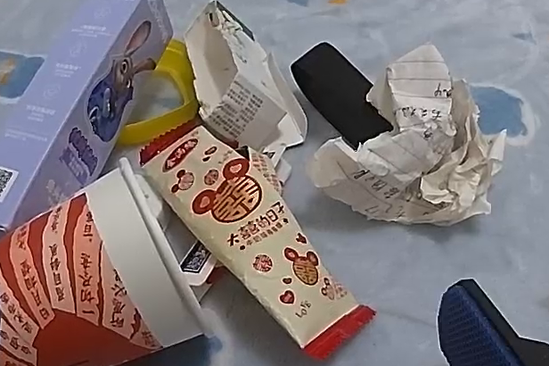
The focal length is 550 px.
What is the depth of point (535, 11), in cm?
35.7
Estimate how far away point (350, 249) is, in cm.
22.8
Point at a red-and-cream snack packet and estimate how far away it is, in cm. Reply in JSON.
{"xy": [247, 238], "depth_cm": 20.0}
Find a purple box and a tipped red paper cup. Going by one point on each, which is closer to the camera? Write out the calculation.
Purple box: pixel (67, 120), depth ≈ 22.9 cm
Tipped red paper cup: pixel (86, 292), depth ≈ 15.9 cm
Depths: 15.9 < 22.9
Answer: tipped red paper cup
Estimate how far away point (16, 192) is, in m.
0.208
